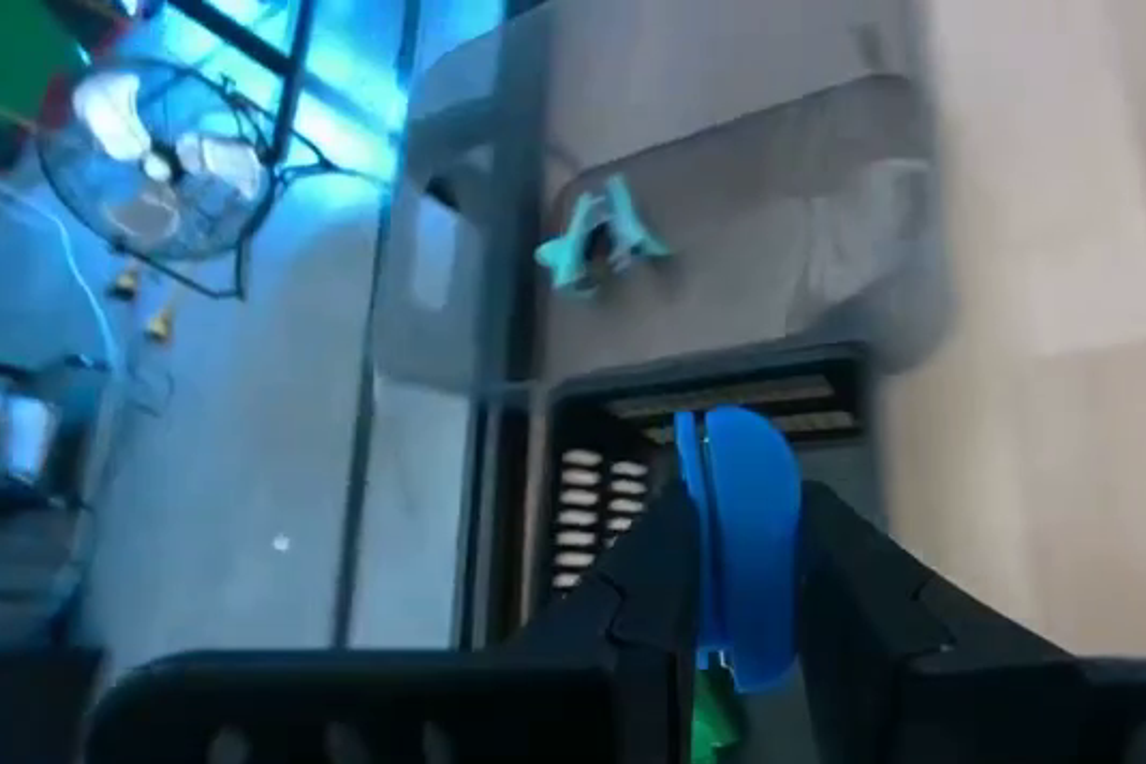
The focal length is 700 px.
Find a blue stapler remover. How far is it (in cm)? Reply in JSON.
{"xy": [741, 537], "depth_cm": 9.3}
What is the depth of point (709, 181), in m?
0.293
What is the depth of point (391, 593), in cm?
148.1
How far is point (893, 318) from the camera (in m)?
0.238
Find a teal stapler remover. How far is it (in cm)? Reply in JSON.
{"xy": [597, 237], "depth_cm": 29.7}
